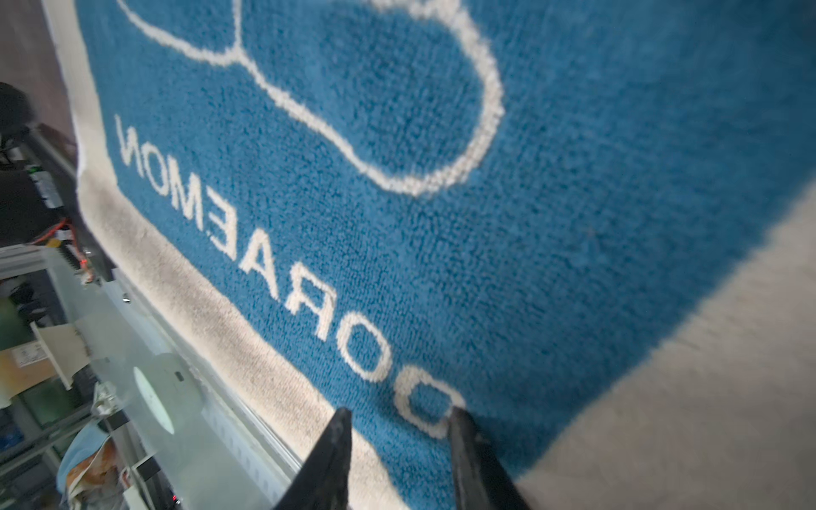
Along the viewing direction, how far away is the cloth at (485, 206)?
6.6 centimeters
For alignment with the cloth at (485, 206), is a rightward move of the end effector required? Return a boolean.
True
Would the jaws have to travel up or down in the wrist-cam image to be aimed directly at the cloth at (485, 206)?
Up
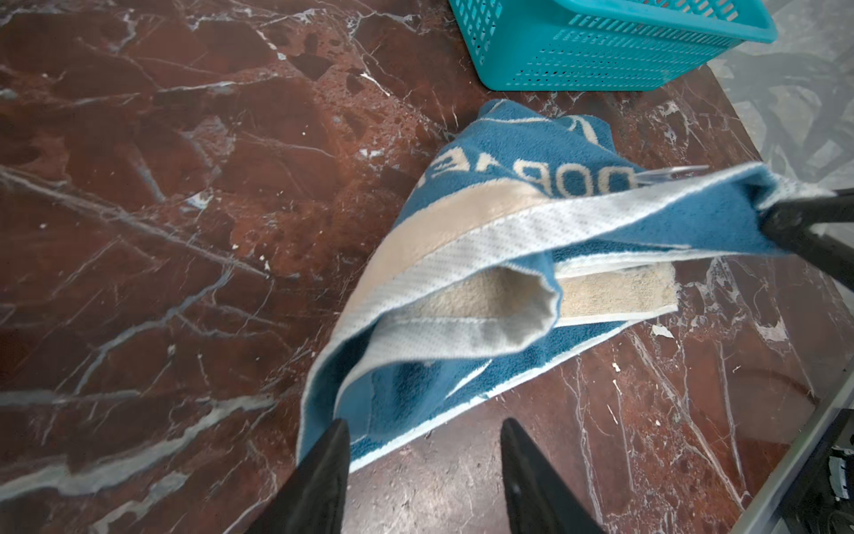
Along the viewing direction, how far away is the blue-and-cream towel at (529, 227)?
12.1 centimeters
For alignment with the blue-and-cream towel, is a rightward move of the end effector required? Return a boolean.
True
Would the jaws have to travel up or down in the wrist-cam image to be aimed directly at the blue-and-cream towel?
Up
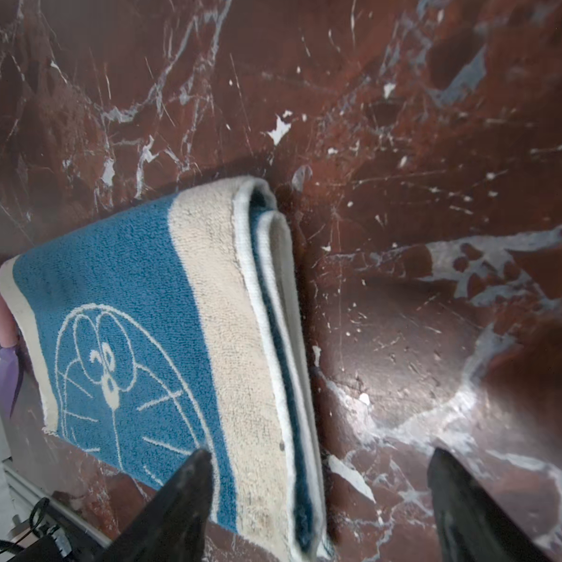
Along the viewing direction, how far away is the towel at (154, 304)?
18.4 centimeters
For alignment with the towel, is a rightward move of the end effector required? Return a boolean.
False
